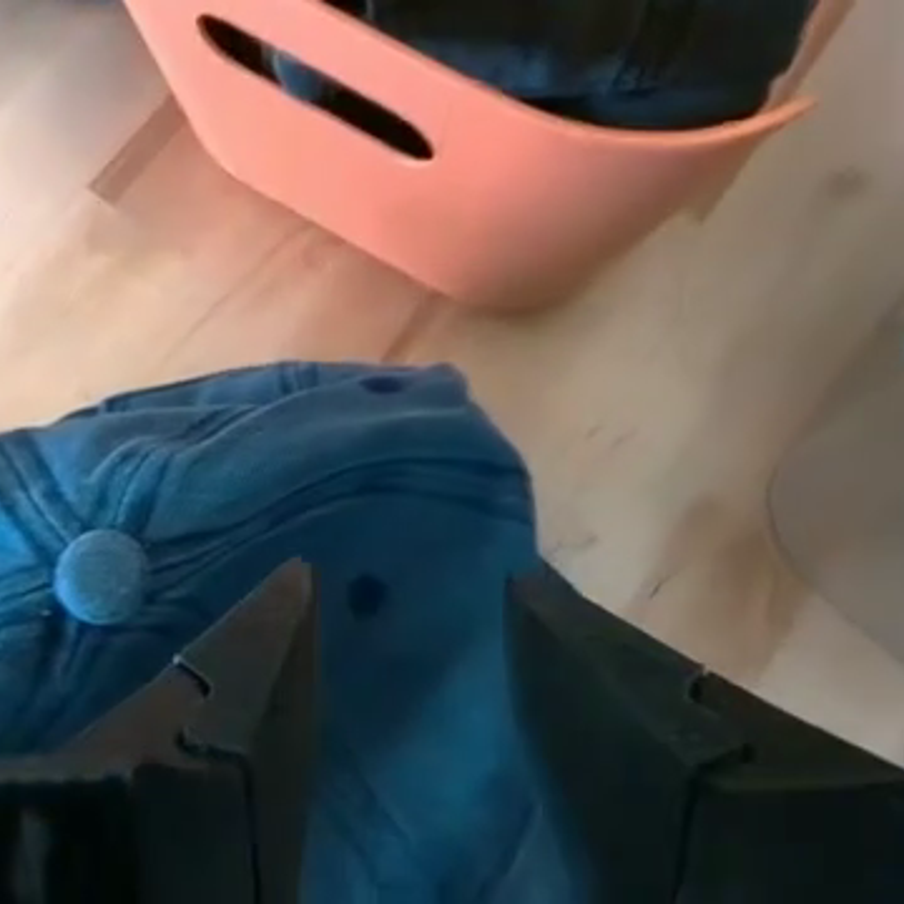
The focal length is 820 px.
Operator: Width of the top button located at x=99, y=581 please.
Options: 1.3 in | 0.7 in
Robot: 0.7 in
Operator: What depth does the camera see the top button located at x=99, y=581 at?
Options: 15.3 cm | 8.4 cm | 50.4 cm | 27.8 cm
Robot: 15.3 cm
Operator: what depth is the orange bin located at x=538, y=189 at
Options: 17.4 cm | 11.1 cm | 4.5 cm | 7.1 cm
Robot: 17.4 cm
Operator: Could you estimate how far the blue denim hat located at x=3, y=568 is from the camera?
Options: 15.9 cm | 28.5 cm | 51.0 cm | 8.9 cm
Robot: 15.9 cm
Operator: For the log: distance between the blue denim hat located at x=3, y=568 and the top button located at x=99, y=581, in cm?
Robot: 2.1 cm
